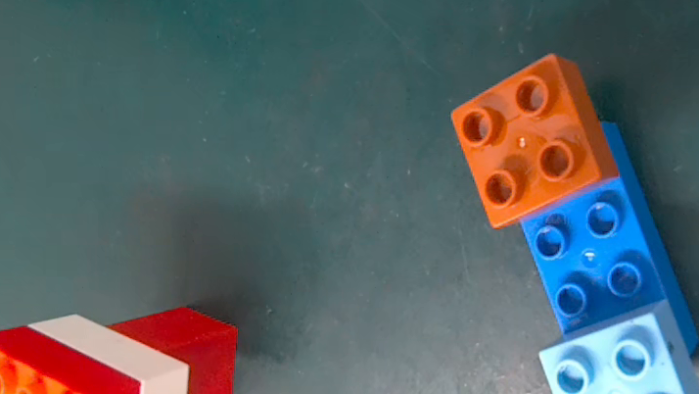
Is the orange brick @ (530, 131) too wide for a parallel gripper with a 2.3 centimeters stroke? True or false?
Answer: True.
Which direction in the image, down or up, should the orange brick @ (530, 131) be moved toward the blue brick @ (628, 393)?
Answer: Down.
